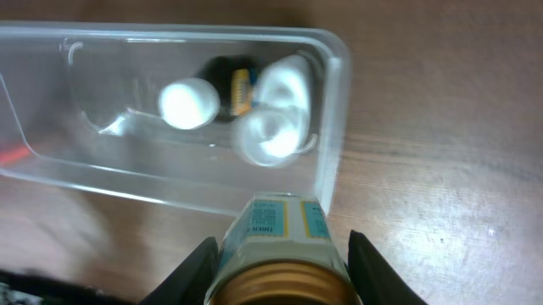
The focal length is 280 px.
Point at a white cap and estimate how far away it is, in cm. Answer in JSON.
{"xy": [189, 102], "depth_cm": 16.5}
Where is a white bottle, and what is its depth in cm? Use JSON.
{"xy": [270, 130], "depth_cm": 16.0}
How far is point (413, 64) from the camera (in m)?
0.231
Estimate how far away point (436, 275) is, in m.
0.305
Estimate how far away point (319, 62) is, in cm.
24.8
